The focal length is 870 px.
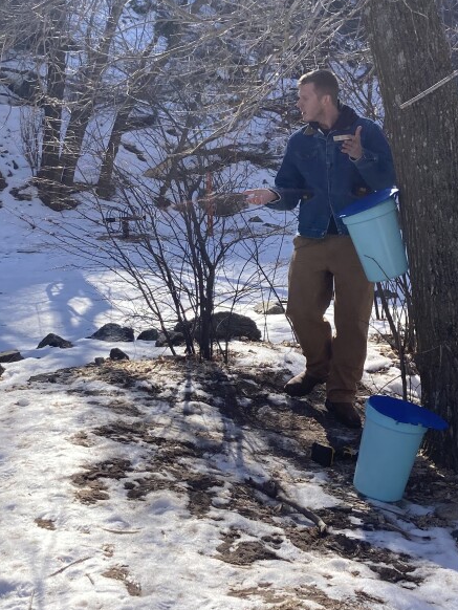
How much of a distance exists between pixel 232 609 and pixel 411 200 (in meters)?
2.32

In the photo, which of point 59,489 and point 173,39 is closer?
point 59,489

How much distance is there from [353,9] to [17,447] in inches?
93.5

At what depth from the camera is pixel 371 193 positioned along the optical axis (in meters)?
4.66

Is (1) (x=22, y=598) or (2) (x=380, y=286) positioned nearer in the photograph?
(1) (x=22, y=598)

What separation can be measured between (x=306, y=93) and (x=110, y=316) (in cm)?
417

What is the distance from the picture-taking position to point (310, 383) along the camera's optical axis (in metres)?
5.00

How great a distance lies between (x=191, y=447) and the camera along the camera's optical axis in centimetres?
409

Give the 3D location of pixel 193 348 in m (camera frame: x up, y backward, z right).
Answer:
(-0.27, -5.55, -0.23)

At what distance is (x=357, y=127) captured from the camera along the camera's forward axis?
452 cm

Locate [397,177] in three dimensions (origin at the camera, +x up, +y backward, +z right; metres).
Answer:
(0.64, -4.38, 0.84)

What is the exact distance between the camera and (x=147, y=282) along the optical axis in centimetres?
670

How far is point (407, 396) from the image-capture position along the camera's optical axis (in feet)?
16.1

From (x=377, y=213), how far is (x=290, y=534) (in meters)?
1.65

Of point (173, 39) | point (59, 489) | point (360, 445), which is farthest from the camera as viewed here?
point (173, 39)

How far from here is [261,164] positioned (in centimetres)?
930

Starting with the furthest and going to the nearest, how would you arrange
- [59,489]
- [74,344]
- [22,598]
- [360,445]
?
[74,344] > [360,445] > [59,489] > [22,598]

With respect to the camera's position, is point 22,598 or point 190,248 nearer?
point 22,598

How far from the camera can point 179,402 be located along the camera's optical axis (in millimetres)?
4580

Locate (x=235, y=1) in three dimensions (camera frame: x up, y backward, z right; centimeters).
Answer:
(159, -450, 3)

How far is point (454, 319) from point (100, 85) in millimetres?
2559

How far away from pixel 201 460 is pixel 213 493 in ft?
1.09

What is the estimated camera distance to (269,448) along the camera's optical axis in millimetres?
4267
